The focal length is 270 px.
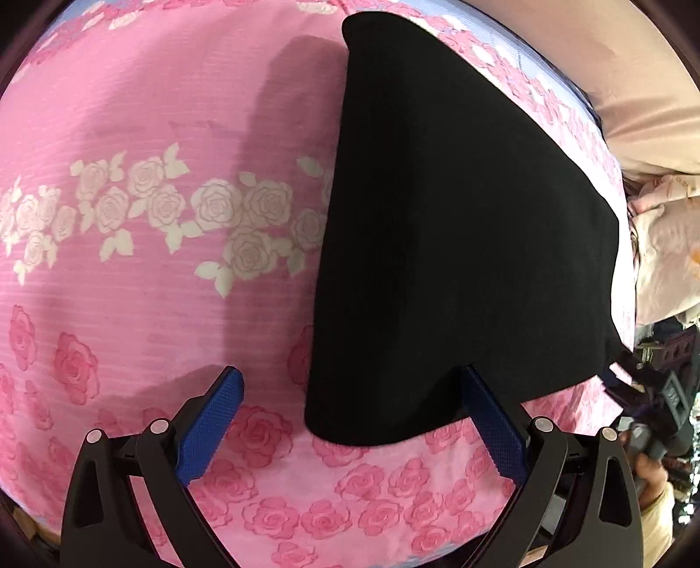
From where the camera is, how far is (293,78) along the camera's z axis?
12.7 centimetres

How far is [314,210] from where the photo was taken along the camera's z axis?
128 mm

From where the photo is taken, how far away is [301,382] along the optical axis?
122mm

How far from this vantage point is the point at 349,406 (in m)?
0.104

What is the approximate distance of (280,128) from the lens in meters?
0.123

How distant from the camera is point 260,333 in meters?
0.116

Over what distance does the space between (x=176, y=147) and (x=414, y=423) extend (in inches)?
7.11

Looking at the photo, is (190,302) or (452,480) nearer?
(190,302)

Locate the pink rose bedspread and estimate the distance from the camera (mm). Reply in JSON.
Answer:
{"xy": [153, 284], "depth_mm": 100}

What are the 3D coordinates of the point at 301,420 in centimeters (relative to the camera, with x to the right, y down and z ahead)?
(-2.5, 6.2, 12.0)

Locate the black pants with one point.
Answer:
(460, 227)

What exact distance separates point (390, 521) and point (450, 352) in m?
0.130

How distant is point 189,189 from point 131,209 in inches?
1.31

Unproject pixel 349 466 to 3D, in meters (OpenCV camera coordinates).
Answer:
(-0.002, 0.095, 0.127)

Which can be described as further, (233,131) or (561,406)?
(561,406)

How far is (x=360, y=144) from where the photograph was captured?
106 millimetres

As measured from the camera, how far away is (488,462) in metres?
0.167
